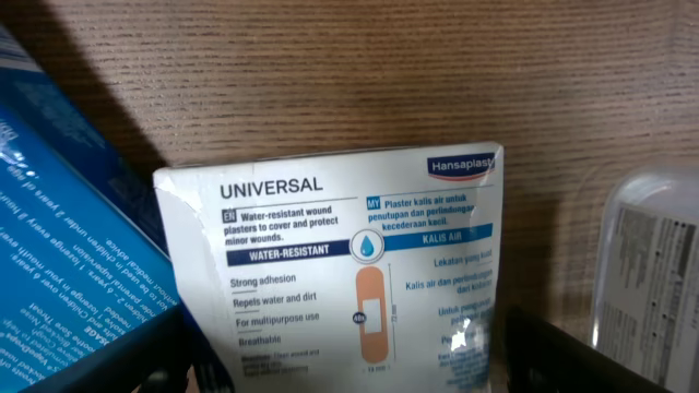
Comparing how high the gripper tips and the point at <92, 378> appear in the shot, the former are higher.
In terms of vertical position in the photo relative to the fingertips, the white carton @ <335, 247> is further up.
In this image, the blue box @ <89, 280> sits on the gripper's left.
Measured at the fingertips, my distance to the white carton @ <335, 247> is 2.7 centimetres.
